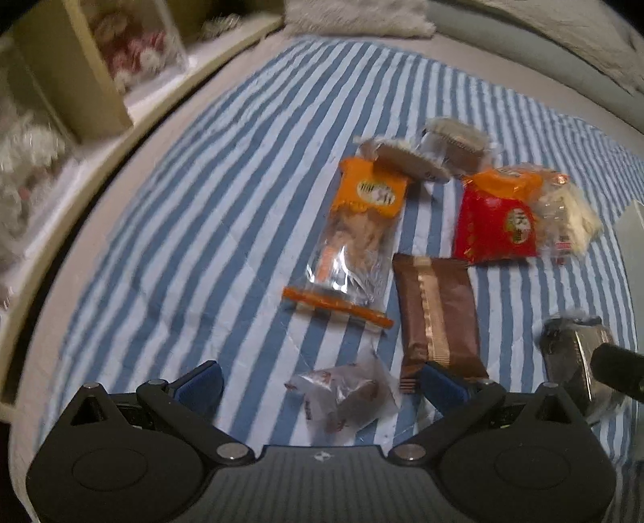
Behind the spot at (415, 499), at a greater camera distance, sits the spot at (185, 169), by 7.2 inches.
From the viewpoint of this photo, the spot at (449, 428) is 2.7 inches away.
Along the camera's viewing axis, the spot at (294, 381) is 5.8 inches out.
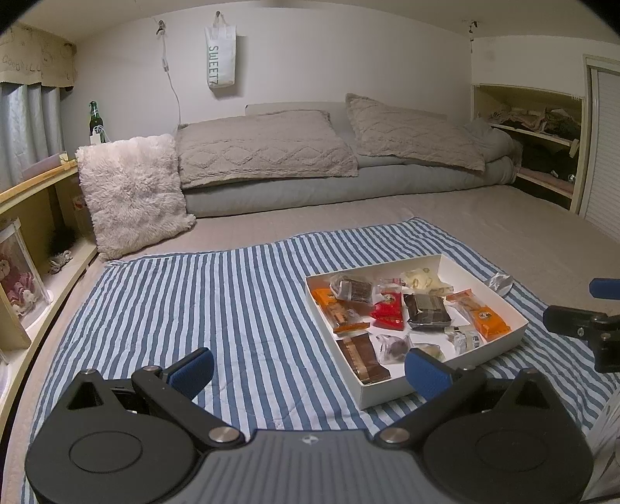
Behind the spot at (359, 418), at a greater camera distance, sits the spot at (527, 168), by 36.6 inches.
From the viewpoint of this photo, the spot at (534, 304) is 18.3 inches away.
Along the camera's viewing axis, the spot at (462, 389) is 3.1 inches out.
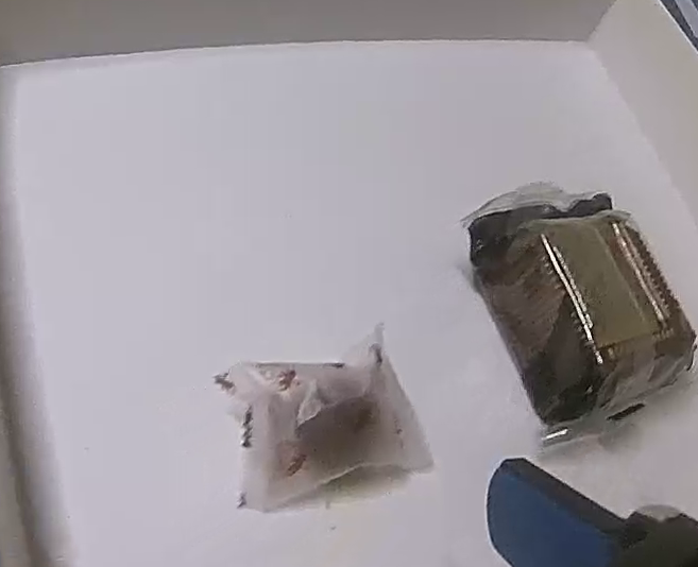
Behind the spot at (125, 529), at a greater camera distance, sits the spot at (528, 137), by 5.2 inches.
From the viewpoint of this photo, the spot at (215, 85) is 12.2 inches away.
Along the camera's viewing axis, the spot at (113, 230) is 10.4 inches out.
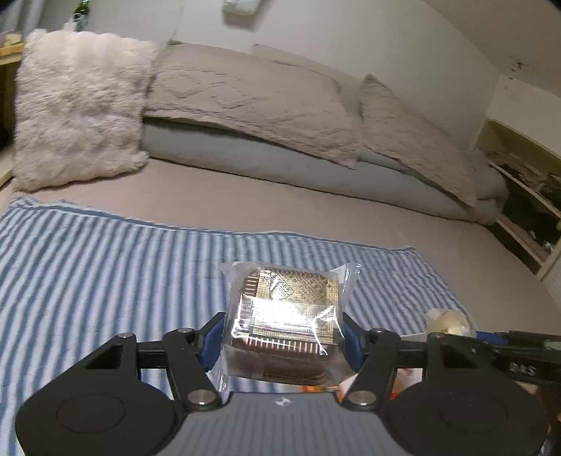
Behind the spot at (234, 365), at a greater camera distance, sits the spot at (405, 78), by 38.6 inches.
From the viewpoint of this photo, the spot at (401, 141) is 37.4 inches away.
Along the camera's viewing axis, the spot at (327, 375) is 4.6 inches out.
